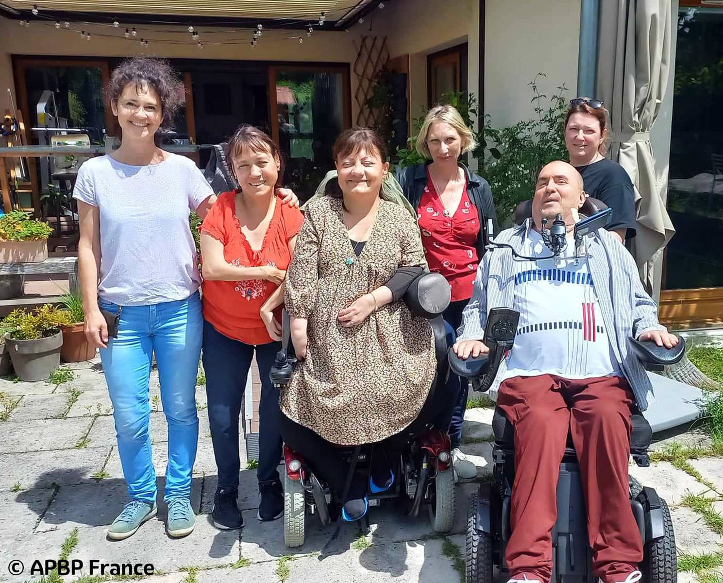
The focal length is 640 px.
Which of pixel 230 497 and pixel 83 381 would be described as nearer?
pixel 230 497

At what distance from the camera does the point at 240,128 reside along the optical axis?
96.4 inches

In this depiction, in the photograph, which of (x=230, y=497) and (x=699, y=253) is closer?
(x=230, y=497)

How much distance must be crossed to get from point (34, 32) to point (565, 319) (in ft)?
25.0

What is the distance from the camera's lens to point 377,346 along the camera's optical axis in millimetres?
2266

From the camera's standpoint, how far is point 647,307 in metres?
2.23

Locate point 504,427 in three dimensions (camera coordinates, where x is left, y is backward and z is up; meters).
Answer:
(-0.47, -2.08, -0.44)

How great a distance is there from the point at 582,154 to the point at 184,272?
1778 millimetres

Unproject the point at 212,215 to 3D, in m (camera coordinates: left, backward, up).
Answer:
(0.56, -2.40, 0.28)

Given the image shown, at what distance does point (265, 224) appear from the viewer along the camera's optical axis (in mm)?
2432

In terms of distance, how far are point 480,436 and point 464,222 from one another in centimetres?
125

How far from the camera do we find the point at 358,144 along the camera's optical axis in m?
2.27

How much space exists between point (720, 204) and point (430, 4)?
351 centimetres

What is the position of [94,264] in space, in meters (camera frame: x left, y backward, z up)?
(0.98, -2.35, 0.10)

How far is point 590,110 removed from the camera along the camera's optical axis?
279 centimetres

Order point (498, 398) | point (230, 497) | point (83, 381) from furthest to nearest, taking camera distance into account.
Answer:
point (83, 381) → point (230, 497) → point (498, 398)

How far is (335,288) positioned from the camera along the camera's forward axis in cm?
225

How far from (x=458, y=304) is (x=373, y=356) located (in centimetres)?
75

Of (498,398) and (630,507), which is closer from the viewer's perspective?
(630,507)

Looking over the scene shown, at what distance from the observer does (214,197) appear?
99.0 inches

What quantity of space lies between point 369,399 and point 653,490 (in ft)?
3.17

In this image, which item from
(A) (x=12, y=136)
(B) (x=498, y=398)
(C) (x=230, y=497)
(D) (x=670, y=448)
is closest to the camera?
(B) (x=498, y=398)

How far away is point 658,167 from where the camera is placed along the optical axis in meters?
4.37
